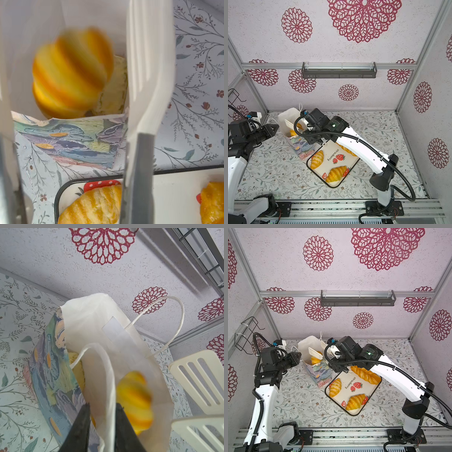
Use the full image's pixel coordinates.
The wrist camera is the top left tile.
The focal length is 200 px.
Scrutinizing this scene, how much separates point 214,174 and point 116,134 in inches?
11.20

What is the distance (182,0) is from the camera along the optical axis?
0.540m

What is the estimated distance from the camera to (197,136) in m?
0.427

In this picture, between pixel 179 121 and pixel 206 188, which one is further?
pixel 179 121

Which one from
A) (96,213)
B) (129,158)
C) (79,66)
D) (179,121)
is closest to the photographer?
(129,158)

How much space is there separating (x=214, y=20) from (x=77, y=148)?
45.4 cm

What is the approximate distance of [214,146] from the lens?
0.422 metres

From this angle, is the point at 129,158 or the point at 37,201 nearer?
the point at 129,158

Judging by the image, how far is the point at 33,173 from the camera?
0.378 metres

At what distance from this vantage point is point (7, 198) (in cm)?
5.5

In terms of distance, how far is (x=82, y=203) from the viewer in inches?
12.88

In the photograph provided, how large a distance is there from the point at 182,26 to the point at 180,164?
29.9cm

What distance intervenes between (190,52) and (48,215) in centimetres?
44.4

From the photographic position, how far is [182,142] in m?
0.420

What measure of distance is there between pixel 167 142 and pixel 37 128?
304mm

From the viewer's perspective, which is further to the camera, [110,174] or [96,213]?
[110,174]

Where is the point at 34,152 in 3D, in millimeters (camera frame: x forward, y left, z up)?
(392, 164, -80)

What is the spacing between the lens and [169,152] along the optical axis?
41.2cm

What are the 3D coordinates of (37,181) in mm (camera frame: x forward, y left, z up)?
(373, 150, -131)

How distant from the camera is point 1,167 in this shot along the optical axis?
5.7 centimetres

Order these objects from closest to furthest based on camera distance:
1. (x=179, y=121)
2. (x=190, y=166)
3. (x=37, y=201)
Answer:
(x=37, y=201) < (x=190, y=166) < (x=179, y=121)

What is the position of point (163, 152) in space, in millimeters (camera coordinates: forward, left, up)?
(411, -97, -76)

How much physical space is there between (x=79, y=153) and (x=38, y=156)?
16.7cm
